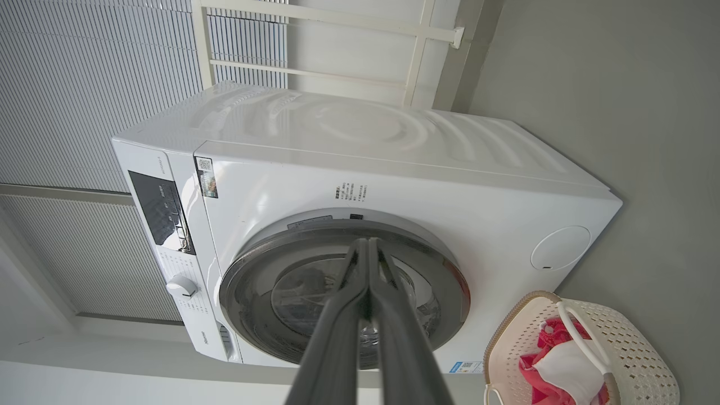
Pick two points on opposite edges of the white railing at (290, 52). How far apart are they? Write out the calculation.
True size ≈ 78.7 cm
Edge pixels: (197, 52), (422, 52)
Size in pixels = 422 - 197 = 225 px
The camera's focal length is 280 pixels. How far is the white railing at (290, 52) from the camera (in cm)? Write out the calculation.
Depth = focal length * true size / size in pixels = 280 * 78.7 / 225 = 97.9 cm
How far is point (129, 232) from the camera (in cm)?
156.3
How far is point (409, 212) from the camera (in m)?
0.41
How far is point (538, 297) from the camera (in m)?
0.44
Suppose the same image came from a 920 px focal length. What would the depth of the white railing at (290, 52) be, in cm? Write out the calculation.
Depth = focal length * true size / size in pixels = 920 * 78.7 / 225 = 321.8 cm
